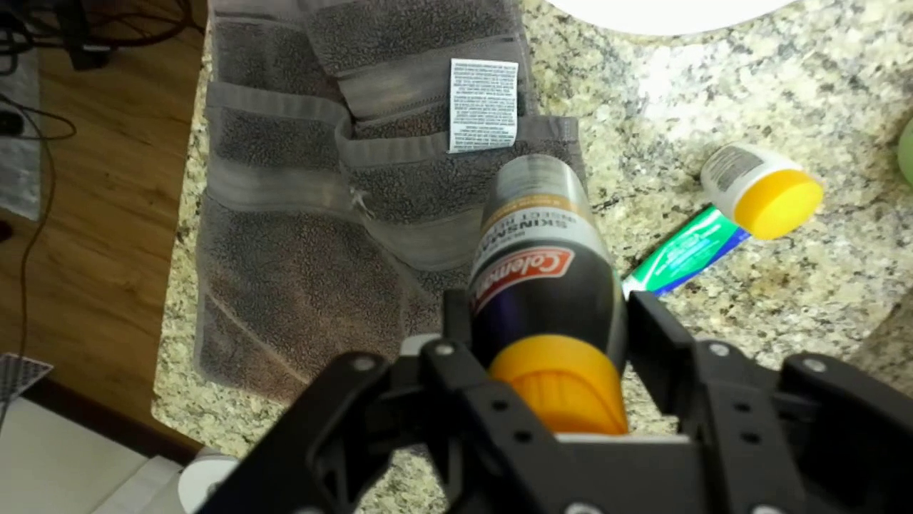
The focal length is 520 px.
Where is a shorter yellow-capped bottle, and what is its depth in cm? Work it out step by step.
Position in the image: (765, 193)
Edges: (734, 222), (782, 156)
Size in the image = sqrt((782 - 734)^2 + (222 - 156)^2) = 82 px
Actual size: about 4.5 cm
Depth = focal length * actual size / size in the image = 520 * 4.5 / 82 = 28.5 cm
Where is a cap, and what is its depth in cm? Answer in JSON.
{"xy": [556, 370], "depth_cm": 12.1}
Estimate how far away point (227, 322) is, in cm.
45.8
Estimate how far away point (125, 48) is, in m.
1.30
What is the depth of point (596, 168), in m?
0.38
